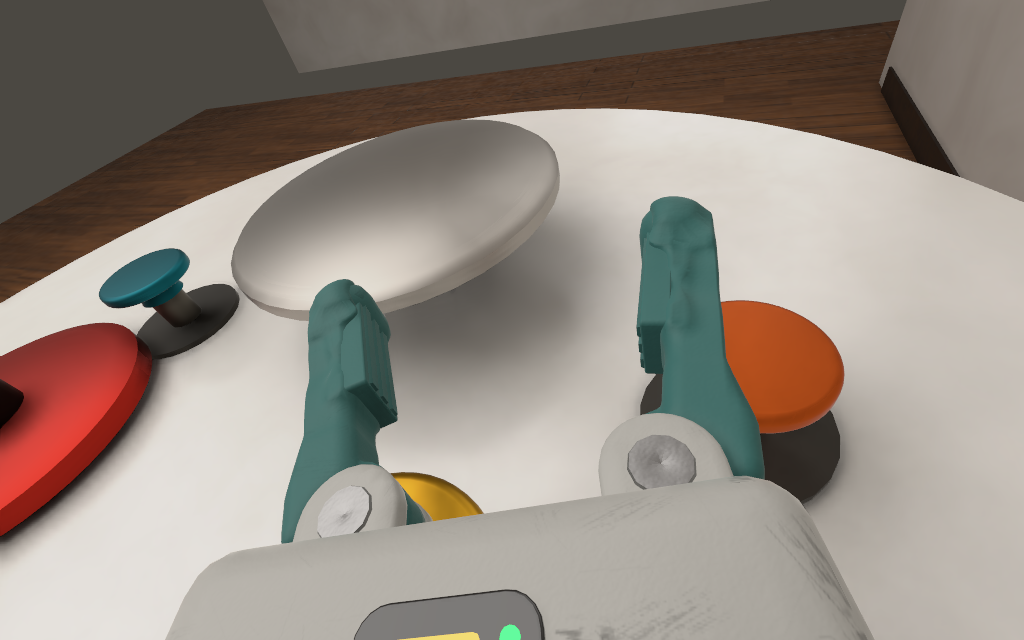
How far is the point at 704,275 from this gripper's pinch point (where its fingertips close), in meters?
0.052

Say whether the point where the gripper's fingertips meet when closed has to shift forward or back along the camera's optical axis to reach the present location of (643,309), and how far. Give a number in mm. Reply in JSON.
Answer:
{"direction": "back", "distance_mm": 36}

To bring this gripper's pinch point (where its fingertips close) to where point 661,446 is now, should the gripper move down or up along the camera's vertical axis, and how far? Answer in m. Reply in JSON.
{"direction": "down", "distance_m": 0.032}

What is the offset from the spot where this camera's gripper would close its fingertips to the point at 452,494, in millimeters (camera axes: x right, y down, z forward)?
(-16, 66, 12)

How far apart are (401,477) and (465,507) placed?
0.025 metres

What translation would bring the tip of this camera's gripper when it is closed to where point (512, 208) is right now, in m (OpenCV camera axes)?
(0.003, -0.056, 0.152)

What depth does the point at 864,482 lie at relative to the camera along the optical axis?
0.680 ft

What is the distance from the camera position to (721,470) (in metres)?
0.060

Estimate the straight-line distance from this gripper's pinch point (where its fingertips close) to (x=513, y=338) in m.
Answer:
0.199

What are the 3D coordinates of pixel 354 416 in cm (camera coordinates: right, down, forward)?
(-3.3, 2.0, 9.2)

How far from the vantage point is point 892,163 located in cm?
37.0

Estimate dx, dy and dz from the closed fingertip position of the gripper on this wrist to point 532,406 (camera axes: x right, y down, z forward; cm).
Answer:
(1.5, 6.7, 15.3)

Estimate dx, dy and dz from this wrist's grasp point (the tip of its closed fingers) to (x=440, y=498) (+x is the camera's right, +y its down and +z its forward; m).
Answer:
(-0.019, 0.068, 0.012)

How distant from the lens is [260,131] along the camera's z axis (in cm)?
356.7

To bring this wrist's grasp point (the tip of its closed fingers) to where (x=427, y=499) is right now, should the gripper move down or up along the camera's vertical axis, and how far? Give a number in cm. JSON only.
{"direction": "down", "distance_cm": 6.8}

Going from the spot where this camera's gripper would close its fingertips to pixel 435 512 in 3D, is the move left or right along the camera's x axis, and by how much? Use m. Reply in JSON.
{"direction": "left", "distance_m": 0.021}

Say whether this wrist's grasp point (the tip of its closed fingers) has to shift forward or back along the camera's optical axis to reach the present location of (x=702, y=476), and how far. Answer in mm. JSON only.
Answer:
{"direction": "back", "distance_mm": 62}

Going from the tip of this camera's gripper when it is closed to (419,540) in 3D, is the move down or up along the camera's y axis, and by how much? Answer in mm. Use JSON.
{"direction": "down", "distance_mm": 38}
